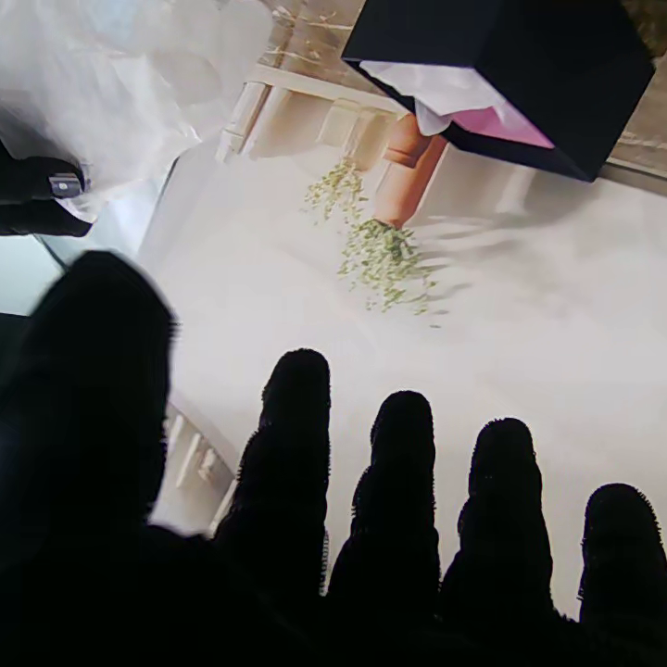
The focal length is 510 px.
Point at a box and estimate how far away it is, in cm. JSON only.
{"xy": [504, 84], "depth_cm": 24.4}
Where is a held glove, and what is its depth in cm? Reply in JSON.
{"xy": [115, 84], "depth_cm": 26.4}
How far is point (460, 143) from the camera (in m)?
0.398
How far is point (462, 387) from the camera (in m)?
0.663
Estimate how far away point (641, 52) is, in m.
0.288
